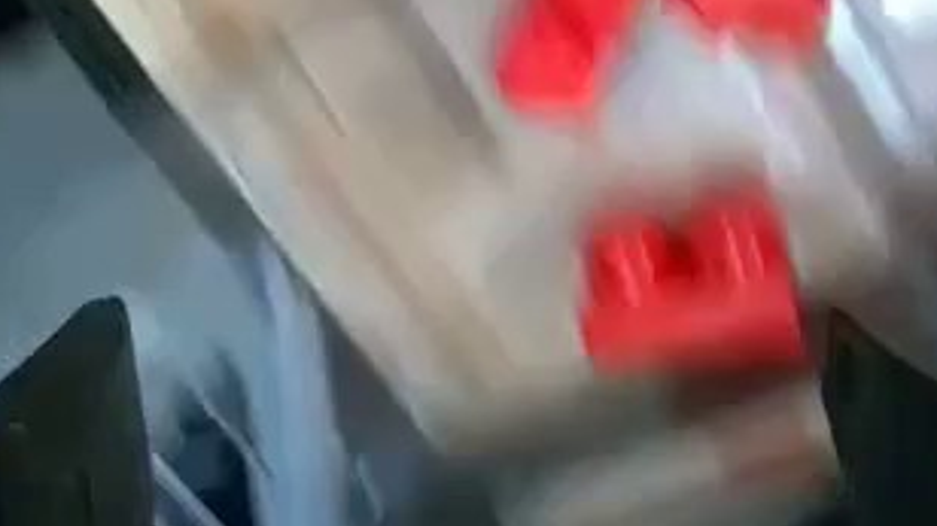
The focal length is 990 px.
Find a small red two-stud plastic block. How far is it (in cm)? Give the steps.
Location: (689, 284)
Endpoints: (584, 298), (792, 272)
Size in the image = √((792 - 584)² + (298 - 272)²) = 210 px
Real size ≈ 6.2 cm
Depth = focal length · real size / size in the image = 990 · 6.2 / 210 = 29.2 cm
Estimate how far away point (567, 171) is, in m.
0.316
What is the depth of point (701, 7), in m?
0.248
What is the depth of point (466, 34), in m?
0.304
